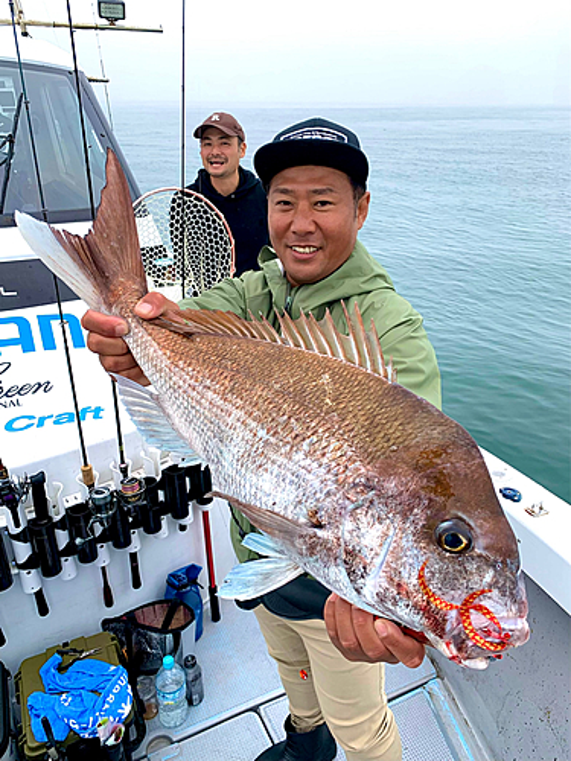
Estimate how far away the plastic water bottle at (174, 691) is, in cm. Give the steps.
Opposite edges: (167, 655), (174, 729)
Real size ≈ 36.0 cm
Apparent size = √((174 - 167)² + (729 - 655)²) = 74 px
Focal length ≈ 520 px
Depth = focal length · real size / apparent size = 520 · 36.0 / 74 = 253.0 cm
